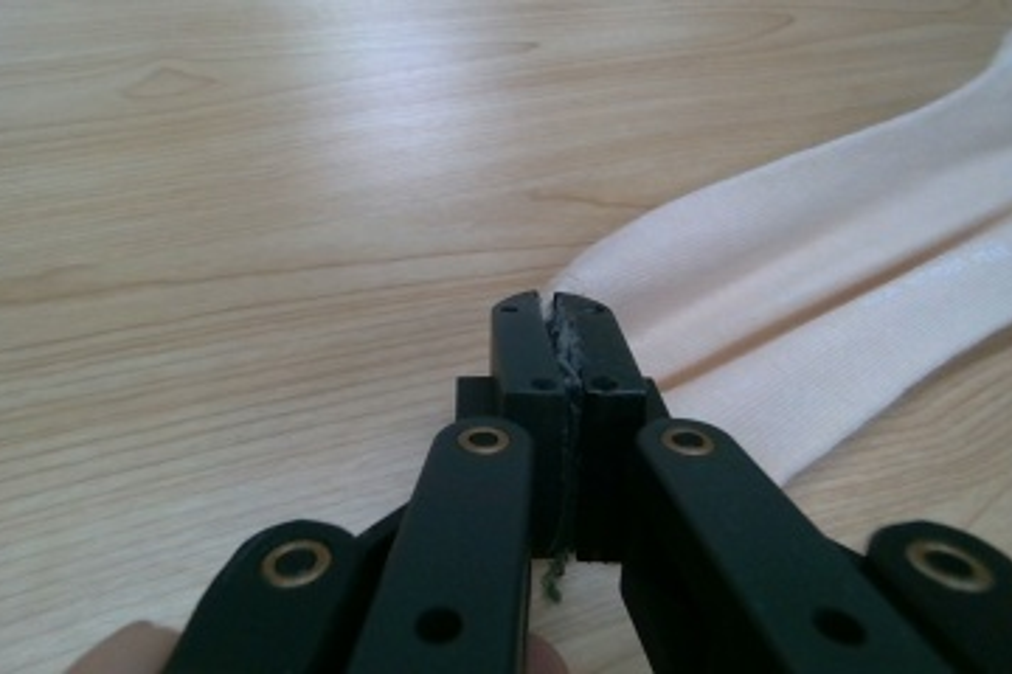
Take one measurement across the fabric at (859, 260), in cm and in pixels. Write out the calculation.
Real size ≈ 6.2 cm
Endpoints: (793, 157), (930, 370)
Size in pixels = √((930 - 793)² + (370 - 157)²) = 253 px
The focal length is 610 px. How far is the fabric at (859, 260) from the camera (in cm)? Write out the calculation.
Distance = focal length × real size / size in pixels = 610 × 6.2 / 253 = 14.9 cm
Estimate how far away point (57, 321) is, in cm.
11.5
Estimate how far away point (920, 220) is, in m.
0.161
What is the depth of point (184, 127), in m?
0.145
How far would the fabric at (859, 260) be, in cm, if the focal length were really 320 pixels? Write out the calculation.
Distance = focal length × real size / size in pixels = 320 × 6.2 / 253 = 7.8 cm
